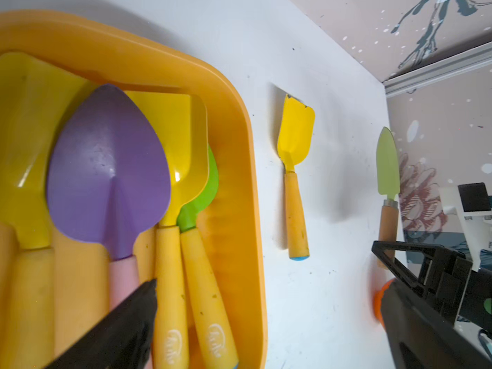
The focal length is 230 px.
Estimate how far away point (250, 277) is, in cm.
18.9
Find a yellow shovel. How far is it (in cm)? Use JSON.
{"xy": [296, 132], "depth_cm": 33.4}
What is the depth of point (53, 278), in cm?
14.2
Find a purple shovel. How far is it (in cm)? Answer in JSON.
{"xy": [108, 181], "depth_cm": 16.1}
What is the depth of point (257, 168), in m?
0.290
